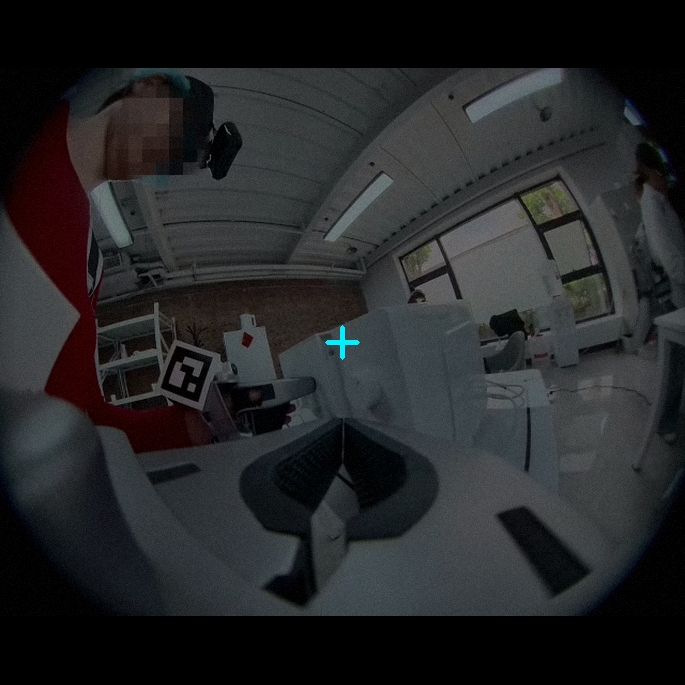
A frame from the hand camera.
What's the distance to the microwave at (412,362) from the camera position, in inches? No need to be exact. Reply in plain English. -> The camera is separated from the microwave at (412,362) by 5in.
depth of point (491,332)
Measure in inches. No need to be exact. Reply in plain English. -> Point (491,332) appears at a camera distance of 85in.
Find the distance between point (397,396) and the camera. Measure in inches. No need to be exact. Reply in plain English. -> Point (397,396) sits 5in from the camera.
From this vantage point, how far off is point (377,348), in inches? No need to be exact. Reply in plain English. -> Looking through the camera, point (377,348) is about 5in away.
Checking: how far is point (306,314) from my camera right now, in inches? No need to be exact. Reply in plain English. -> Measured from the camera, point (306,314) is 114in away.
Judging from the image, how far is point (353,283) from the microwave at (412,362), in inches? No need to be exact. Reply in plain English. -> The vector from point (353,283) to the microwave at (412,362) has a length of 151in.
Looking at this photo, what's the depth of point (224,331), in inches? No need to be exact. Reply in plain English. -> Point (224,331) has a depth from the camera of 82in.
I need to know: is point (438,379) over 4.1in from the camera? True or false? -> True
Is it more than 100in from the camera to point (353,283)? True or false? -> True
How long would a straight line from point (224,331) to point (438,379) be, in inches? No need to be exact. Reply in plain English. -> Going straight from point (224,331) to point (438,379) covers 106in.
